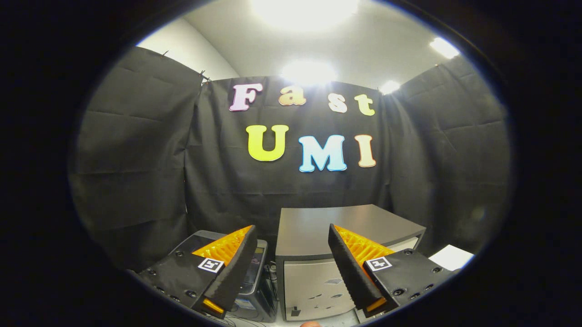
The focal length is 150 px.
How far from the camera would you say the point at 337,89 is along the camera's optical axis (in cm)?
115.0

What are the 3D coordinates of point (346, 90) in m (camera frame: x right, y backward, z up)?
(0.475, -1.151, 0.848)

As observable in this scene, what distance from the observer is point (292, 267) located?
233 mm

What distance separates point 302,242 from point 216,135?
1.085 meters

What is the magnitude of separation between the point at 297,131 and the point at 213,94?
0.877m

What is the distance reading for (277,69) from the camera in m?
2.084

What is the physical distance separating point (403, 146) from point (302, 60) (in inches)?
87.98

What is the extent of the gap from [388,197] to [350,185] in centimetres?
36.8

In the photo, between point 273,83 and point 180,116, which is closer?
point 180,116

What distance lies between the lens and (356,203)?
1090 millimetres

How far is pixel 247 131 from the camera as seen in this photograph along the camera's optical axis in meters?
1.094

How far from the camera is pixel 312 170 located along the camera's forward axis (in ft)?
3.643

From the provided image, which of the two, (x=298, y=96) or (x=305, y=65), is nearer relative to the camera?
(x=298, y=96)

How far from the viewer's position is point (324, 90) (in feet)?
3.762

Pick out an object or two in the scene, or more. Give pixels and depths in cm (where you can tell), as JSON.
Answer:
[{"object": "cabinet", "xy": [327, 255], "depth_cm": 24.4}, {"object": "ceiling", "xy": [363, 45]}, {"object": "washing machine", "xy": [255, 277]}]

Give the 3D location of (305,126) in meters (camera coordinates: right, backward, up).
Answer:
(0.077, -1.120, 0.391)

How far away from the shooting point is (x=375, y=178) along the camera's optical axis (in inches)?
43.24

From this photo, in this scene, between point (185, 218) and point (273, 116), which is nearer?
point (185, 218)
